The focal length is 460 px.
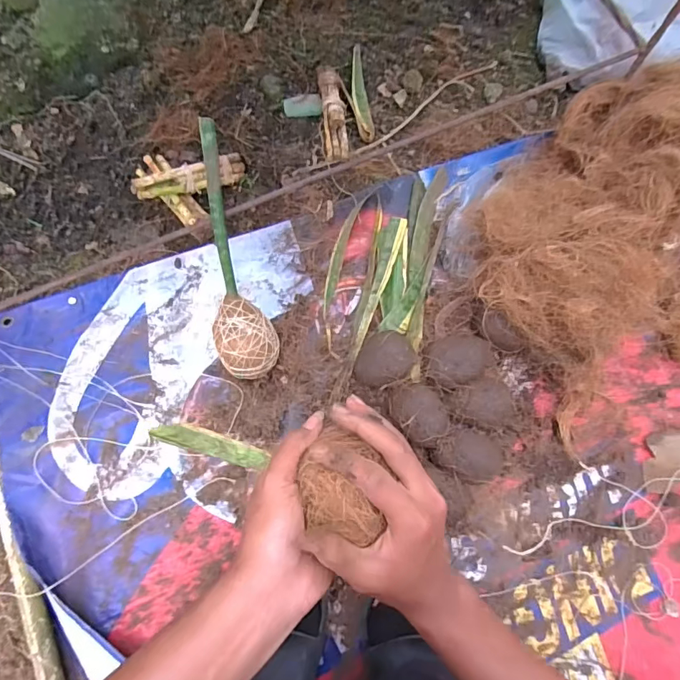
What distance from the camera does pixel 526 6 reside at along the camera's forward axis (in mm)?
748

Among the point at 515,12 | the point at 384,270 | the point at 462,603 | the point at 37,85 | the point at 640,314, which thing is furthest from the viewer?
the point at 515,12

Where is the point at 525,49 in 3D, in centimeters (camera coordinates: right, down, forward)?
(29.0, -45.5, 71.9)

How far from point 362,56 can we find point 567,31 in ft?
0.98

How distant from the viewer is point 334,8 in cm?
72.7

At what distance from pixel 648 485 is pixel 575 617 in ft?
0.58

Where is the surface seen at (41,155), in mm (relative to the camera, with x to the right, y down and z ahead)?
(-427, -264, 657)

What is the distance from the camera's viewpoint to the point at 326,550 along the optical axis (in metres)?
0.27

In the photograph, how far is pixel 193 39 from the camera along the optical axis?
703 millimetres

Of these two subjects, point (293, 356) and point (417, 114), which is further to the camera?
point (417, 114)

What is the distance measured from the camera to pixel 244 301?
1.682ft

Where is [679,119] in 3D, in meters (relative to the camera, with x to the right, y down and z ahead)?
(0.342, -0.221, 0.462)

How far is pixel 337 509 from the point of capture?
0.28 meters

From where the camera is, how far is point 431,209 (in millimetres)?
626

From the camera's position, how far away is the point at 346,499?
0.28 m

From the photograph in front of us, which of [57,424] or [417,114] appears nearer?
[57,424]

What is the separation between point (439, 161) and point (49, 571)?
68.4 centimetres

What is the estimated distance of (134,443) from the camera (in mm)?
545

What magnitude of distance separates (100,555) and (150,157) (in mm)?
504

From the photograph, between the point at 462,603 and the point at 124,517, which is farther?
the point at 124,517

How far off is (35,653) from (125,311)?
0.38 meters

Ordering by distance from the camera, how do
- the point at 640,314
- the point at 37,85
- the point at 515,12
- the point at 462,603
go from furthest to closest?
the point at 515,12
the point at 37,85
the point at 640,314
the point at 462,603

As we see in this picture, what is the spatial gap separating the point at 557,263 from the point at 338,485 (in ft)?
1.13
